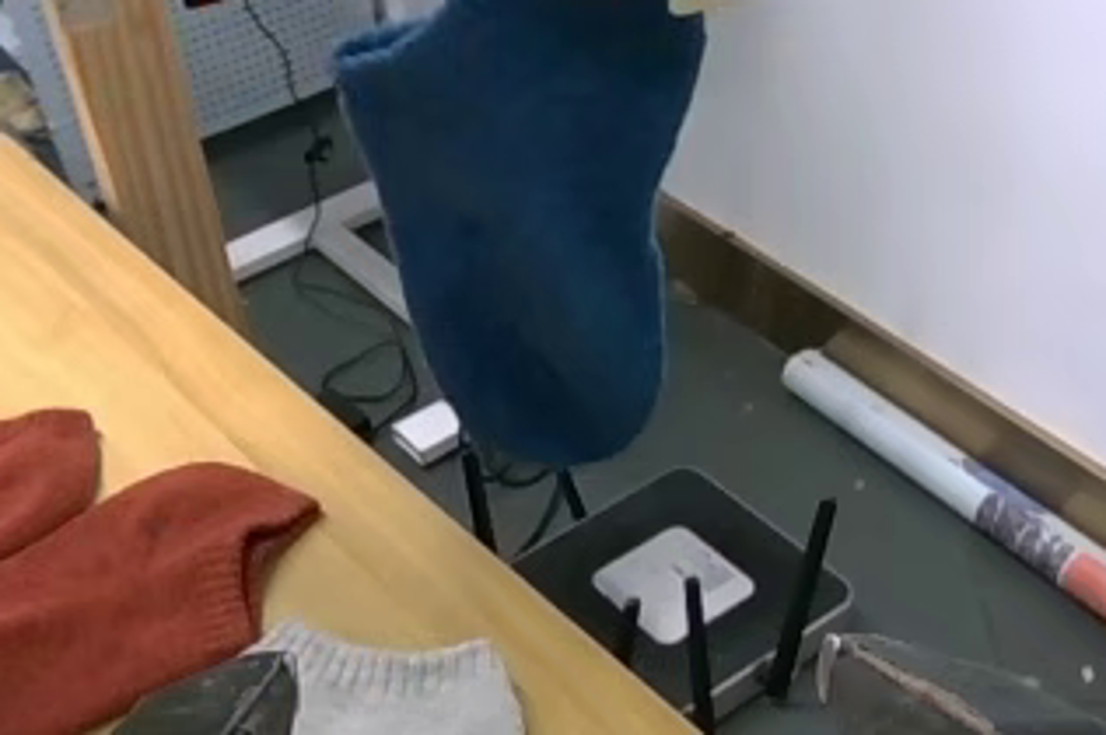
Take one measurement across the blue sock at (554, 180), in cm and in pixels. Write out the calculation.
Real span ~ 8.1 cm
Endpoints: (392, 233), (672, 143)
Span in the image = sqrt((672 - 392)**2 + (233 - 143)**2) = 294 px
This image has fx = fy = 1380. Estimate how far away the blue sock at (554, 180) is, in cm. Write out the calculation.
Distance = focal length * real span / span in the image = 1380 * 8.1 / 294 = 38.0 cm
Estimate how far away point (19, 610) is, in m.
0.404
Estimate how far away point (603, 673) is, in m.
0.372
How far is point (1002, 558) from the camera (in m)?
1.238
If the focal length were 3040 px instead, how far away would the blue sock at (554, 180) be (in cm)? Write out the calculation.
Distance = focal length * real span / span in the image = 3040 * 8.1 / 294 = 83.8 cm
